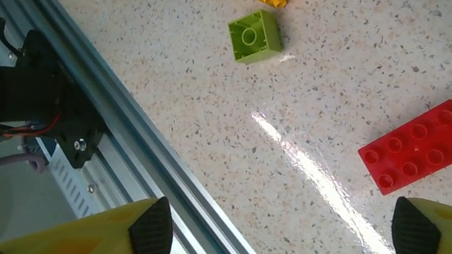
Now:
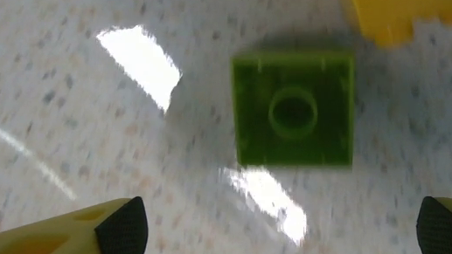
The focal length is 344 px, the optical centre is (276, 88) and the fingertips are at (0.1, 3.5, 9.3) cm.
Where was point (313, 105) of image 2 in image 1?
[254, 31]
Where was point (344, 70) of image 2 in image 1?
[259, 15]
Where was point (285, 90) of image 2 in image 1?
[245, 30]
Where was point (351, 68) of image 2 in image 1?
[261, 13]
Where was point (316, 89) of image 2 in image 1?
[255, 26]
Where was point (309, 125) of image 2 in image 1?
[255, 38]
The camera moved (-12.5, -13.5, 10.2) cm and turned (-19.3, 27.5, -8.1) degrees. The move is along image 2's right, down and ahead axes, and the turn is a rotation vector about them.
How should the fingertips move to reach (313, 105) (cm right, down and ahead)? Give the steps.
Same point in image 1: (254, 31)
Lens distortion: small
Corrected for the turn = (254, 31) rotated by (19.3, -27.5, 8.1) degrees = (71, -143)
Shift in y = -143 - 105 = -248 px
Pixels from centre = -143 - 88 = -231 px
Depth = (focal length · move down - pixels from centre · move ahead) / shift = (344 · (-13.5) - (-231) · 10.2) / (-248) = (-4644 - (-2356.2)) / (-248) = -2287.8 / (-248) = 9.2 cm
Right of the camera = (x - centre x) · depth / focal length = (313 - 276) · 9.2 / 344 = 1.0 cm
Down from the camera = (y - centre y) · depth / focal length = (105 - 88) · 9.2 / 344 = 0.5 cm
From the fingertips = (right, down, depth) - fingertips = (1.0, 0.5, 9.2) - (0.1, 3.5, 9.3) = (0.9, -3.0, -0.1) cm
Between the fingers? no
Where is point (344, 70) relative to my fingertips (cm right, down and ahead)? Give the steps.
Same point in image 1: (259, 15)
Lens distortion: small
Corrected for the turn = (259, 15) rotated by (19.3, -27.5, 8.1) degrees = (80, -165)
Shift in x = 80 - 344 = -264 px
Pixels from centre = 80 - 276 = -196 px
Depth = (focal length · move right - pixels from centre · move ahead) / shift = (344 · (-12.5) - (-196) · 10.2) / (-264) = (-4300 - (-1999.2)) / (-264) = -2300.8 / (-264) = 8.7 cm
Right of the camera = (x - centre x) · depth / focal length = (344 - 276) · 8.7 / 344 = 1.7 cm
Down from the camera = (y - centre y) · depth / focal length = (70 - 88) · 8.7 / 344 = -0.5 cm
From the fingertips = (right, down, depth) - fingertips = (1.7, -0.5, 8.7) - (0.1, 3.5, 9.3) = (1.6, -4.0, -0.6) cm
Between the fingers? no
